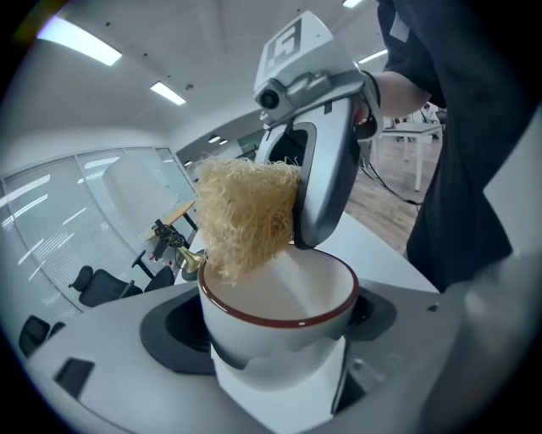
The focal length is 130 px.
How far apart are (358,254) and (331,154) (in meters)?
0.239

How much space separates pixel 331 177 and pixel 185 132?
203.84 inches

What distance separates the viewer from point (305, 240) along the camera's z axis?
0.281 feet

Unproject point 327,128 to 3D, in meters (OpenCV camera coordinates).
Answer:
(0.042, -0.067, 0.082)

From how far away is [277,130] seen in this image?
0.396 feet

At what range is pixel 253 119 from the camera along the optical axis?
4092 mm

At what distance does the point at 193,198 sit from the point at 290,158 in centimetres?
452.1

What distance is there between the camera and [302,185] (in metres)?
0.087

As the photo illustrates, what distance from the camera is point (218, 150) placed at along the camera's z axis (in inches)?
168.20

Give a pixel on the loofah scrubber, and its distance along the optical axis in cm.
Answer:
[246, 216], 6.2 cm

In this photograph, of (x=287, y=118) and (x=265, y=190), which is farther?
(x=287, y=118)

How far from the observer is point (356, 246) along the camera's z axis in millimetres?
246

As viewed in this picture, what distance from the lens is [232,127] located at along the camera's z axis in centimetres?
402.2

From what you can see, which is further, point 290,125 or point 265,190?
point 290,125

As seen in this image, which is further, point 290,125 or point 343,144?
point 290,125

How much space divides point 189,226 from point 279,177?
3.358 meters

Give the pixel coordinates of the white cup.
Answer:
(279, 331)

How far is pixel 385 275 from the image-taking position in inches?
6.78

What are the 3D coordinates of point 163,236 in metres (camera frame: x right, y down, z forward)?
(-0.305, 0.058, 0.290)
